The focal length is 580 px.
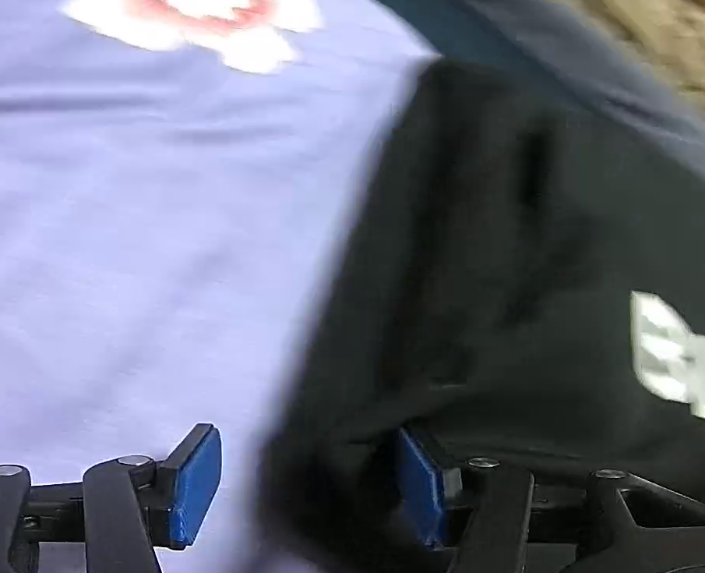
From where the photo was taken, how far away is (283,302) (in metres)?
0.236

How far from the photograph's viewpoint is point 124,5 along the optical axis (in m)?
0.270

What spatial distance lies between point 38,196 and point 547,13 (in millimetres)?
710

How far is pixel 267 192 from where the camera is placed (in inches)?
10.26

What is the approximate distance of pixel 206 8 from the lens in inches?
12.01

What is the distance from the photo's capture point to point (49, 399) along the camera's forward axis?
6.48 inches

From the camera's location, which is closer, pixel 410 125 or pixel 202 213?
pixel 202 213

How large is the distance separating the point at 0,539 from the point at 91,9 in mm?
278

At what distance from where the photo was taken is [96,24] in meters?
0.253

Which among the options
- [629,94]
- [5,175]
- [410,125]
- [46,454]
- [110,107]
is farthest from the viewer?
[629,94]

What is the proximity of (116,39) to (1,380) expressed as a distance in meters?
0.184

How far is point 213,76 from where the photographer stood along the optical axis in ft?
0.914

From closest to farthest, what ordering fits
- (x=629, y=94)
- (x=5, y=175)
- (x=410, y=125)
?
1. (x=5, y=175)
2. (x=410, y=125)
3. (x=629, y=94)

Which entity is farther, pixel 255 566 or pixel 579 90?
pixel 579 90

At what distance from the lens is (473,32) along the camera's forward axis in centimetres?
74.9

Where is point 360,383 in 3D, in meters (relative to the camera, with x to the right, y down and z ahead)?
(0.003, 0.036, 0.215)

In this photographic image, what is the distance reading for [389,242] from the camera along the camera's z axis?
253mm

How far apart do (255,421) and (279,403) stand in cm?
1.3

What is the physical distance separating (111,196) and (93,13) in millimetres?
121

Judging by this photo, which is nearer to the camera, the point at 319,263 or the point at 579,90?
the point at 319,263

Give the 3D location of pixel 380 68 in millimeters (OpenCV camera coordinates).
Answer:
(21, -146, 370)

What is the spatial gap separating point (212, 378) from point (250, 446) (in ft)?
0.092

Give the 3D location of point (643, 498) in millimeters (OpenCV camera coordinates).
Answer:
(52, 37, 88)
